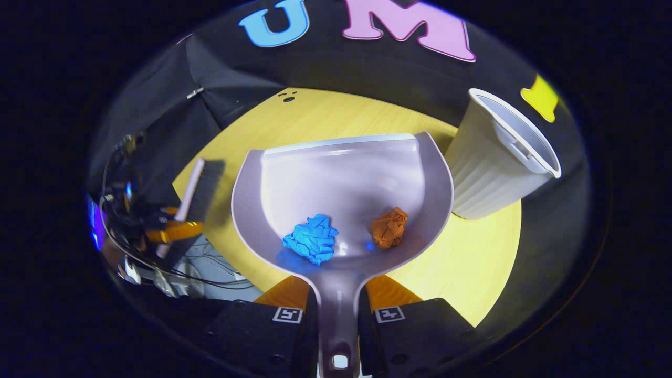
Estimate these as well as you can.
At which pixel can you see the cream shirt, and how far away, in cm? No cream shirt visible.
Where in the image do you see a crumpled blue paper ball, and how far from the camera (in cm)? (311, 239), 15.3 cm
Would you say the lilac dustpan located at (346, 178) is behind pixel (443, 188), depth-wise, from the camera's view? Reply YES or NO. YES.
closer to camera: pixel (392, 206) or pixel (375, 273)? Pixel (375, 273).
Which object lies further away from the lens, pixel (262, 116) or the orange paper ball? Pixel (262, 116).
